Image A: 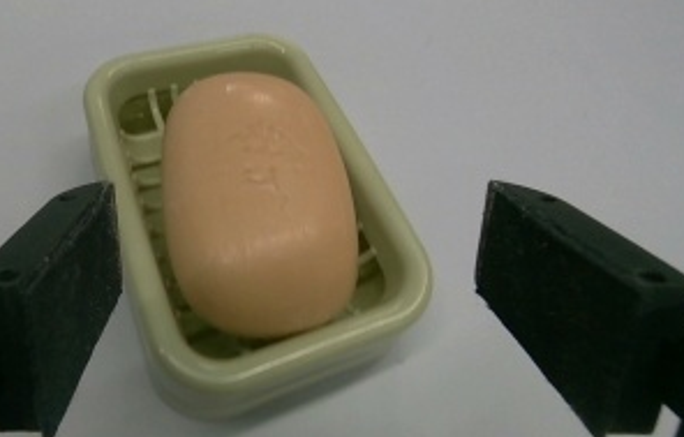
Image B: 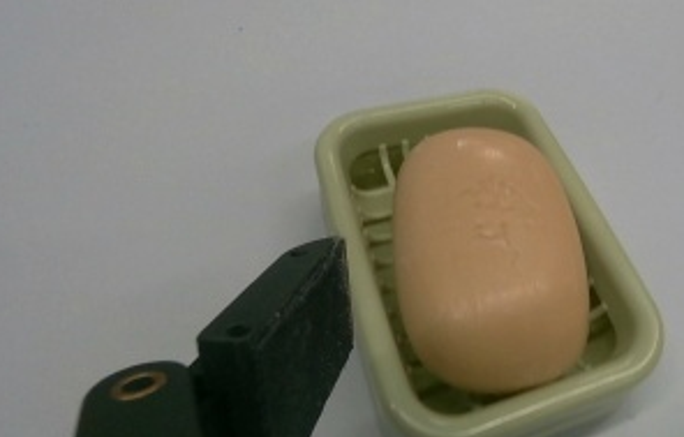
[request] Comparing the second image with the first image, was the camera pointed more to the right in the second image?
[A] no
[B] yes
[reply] A
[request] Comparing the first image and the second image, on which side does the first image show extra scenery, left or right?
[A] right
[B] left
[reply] A
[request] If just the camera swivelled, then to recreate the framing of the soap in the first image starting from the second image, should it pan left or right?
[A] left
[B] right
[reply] B
